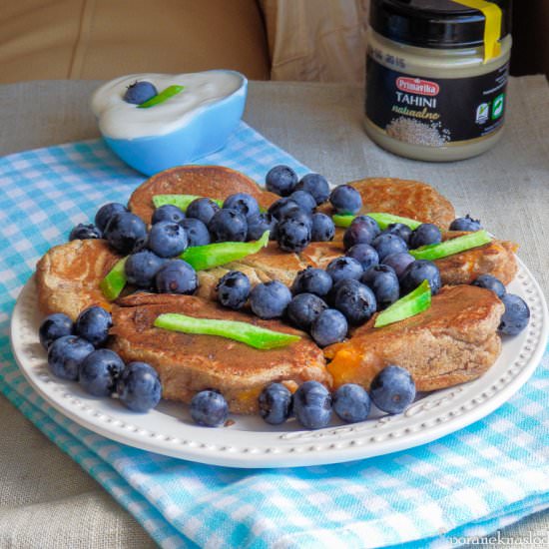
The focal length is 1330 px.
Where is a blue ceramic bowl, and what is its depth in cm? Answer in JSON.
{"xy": [180, 135], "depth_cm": 61.8}
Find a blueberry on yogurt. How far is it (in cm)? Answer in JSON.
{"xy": [140, 92], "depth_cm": 63.6}
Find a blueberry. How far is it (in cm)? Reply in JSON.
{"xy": [139, 387], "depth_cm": 42.7}
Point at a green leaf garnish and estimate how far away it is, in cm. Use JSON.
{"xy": [227, 330], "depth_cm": 44.3}
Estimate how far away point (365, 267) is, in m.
0.474
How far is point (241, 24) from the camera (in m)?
0.871
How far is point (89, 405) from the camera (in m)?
0.432
